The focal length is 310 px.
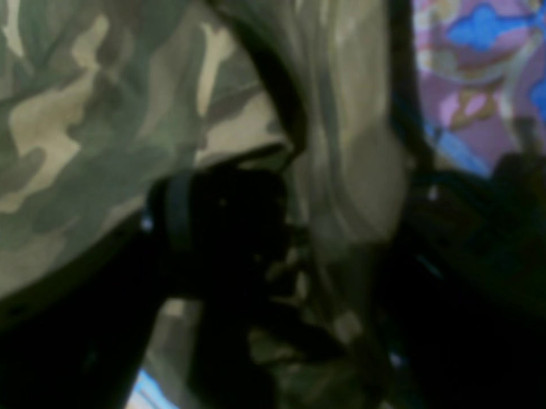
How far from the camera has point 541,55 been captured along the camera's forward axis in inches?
2.97

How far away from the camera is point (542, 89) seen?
0.254 ft

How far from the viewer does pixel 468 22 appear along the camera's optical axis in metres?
0.077

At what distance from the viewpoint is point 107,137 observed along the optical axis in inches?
4.44

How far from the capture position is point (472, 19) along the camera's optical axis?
0.077 metres

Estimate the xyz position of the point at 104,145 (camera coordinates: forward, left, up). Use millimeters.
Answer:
(113, 61, 21)

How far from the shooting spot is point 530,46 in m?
0.076

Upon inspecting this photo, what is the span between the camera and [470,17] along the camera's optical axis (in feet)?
0.252

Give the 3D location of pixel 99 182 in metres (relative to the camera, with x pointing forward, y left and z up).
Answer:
(0.113, 0.062, 0.008)

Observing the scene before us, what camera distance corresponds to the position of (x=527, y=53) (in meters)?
0.076

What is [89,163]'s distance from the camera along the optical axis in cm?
11.3
